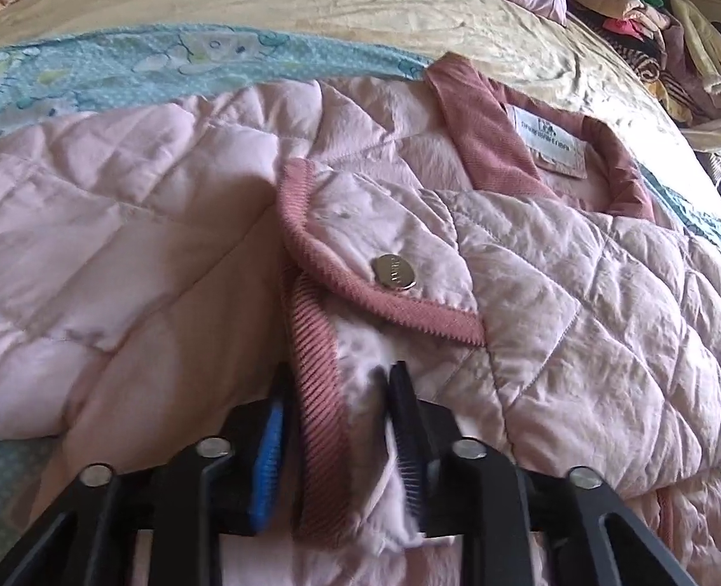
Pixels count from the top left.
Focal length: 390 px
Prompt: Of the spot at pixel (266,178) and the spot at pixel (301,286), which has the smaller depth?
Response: the spot at pixel (301,286)

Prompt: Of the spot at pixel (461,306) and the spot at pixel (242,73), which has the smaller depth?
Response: the spot at pixel (461,306)

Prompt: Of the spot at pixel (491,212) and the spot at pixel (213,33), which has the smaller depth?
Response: the spot at pixel (491,212)

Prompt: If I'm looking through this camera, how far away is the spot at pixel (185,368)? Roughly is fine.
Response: 5in

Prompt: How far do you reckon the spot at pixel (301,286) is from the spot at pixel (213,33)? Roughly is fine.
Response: 12in

